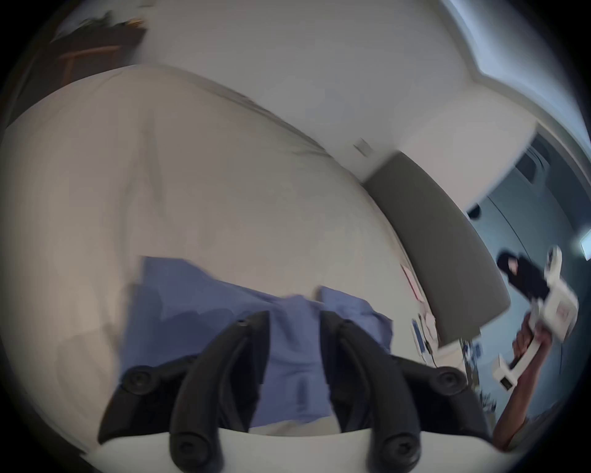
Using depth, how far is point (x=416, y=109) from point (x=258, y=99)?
1315 mm
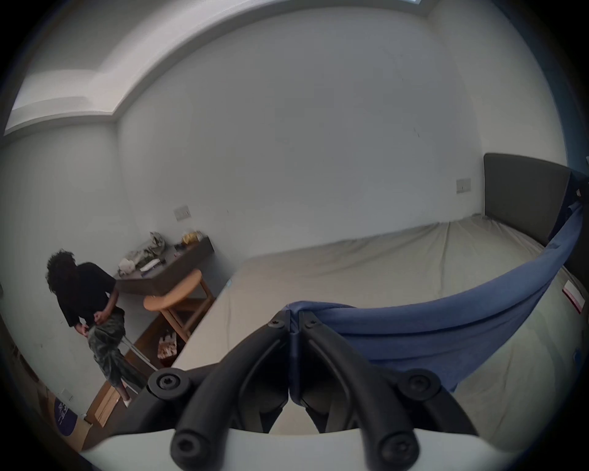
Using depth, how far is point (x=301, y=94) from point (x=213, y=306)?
1317 mm
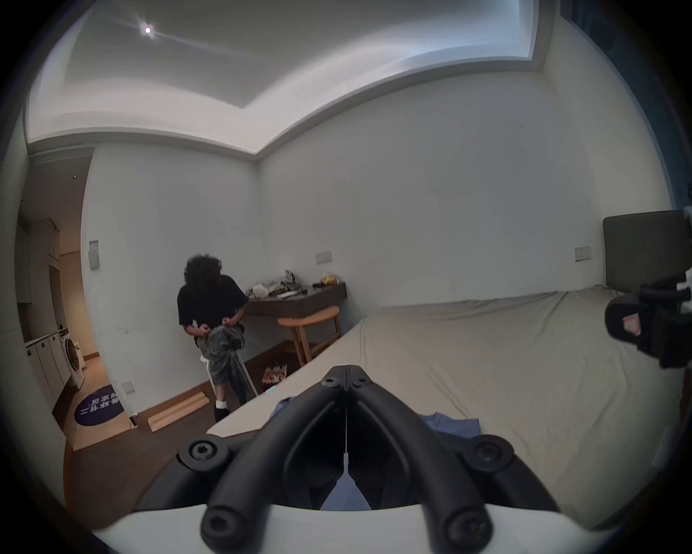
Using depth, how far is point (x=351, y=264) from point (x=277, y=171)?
1372 mm
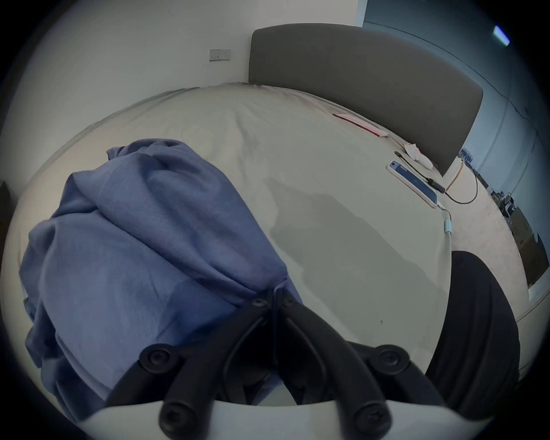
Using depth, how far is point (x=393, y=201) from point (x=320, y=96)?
829 mm
